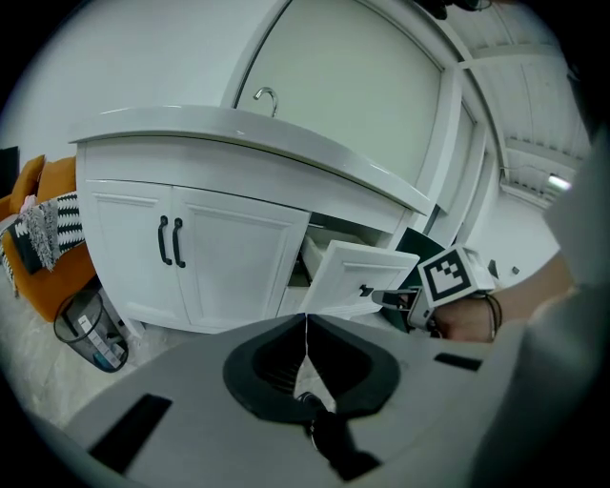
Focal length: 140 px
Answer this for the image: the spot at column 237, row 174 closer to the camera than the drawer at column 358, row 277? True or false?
true
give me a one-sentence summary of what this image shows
A fisheye wrist-camera view of a white cabinet with a faucet above its countertop, where a person's hand on the right holds a device with a black-and-white marker near an open drawer.
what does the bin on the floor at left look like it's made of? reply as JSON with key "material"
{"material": "metal mesh"}
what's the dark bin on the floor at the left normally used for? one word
Trash
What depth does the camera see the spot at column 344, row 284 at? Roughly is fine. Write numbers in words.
twenty-nine centimetres
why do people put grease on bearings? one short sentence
Grease reduces friction and wear between the moving parts.
